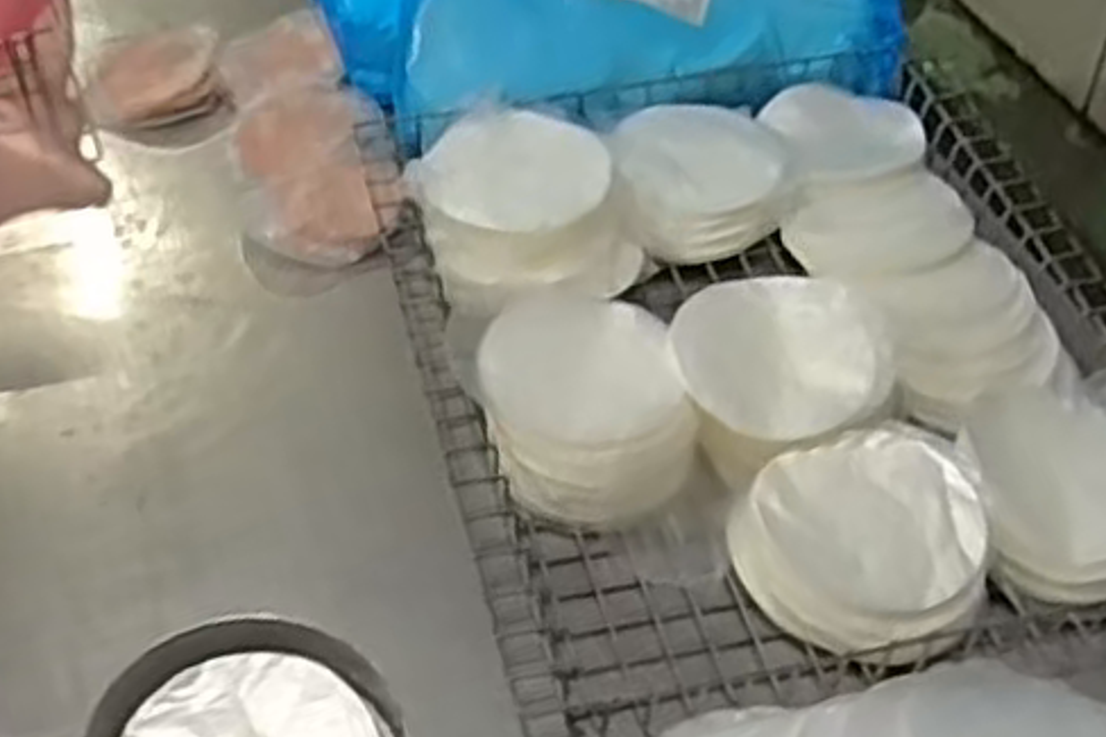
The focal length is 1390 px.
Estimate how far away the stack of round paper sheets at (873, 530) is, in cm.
78.6
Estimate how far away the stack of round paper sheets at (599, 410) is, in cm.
84.6
